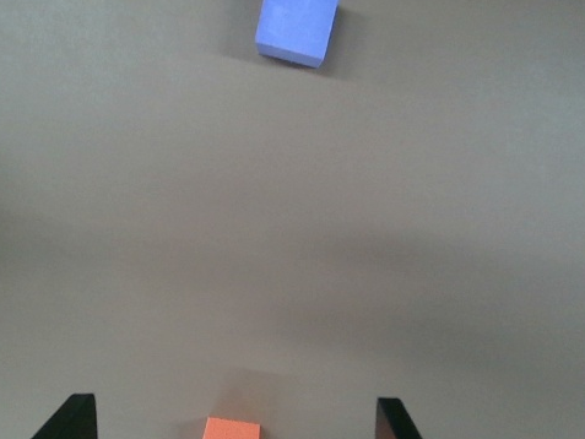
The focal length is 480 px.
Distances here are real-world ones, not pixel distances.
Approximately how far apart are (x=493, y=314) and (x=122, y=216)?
40.6 centimetres

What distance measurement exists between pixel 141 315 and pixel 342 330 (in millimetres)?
217

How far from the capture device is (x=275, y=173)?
0.476 metres

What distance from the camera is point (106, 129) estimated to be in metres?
0.460

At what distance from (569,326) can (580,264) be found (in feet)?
0.233

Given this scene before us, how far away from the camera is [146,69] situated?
1.478 feet

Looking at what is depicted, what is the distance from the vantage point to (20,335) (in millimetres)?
498

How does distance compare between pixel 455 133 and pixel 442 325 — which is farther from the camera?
pixel 442 325

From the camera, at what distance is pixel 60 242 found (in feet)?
1.574

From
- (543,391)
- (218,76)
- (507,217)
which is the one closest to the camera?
(218,76)

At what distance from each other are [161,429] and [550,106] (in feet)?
1.760

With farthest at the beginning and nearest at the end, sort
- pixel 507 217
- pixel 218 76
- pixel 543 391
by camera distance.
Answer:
pixel 543 391 → pixel 507 217 → pixel 218 76

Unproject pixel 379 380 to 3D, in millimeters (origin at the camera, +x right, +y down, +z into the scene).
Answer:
(96, 180, 527)

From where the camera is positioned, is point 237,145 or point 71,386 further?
point 71,386

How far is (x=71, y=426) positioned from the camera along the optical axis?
0.127 metres

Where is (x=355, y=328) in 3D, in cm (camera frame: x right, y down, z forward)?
(6.7, 11.7, 51.3)

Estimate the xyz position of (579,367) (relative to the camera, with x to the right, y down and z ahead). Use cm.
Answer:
(31.9, 16.5, 53.3)

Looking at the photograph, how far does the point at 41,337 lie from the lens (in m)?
0.500

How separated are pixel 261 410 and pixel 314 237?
20.9 cm

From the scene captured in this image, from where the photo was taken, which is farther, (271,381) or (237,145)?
(271,381)

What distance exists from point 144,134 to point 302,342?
273 mm

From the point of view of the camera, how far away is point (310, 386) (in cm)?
52.5

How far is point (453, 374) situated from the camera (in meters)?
0.529
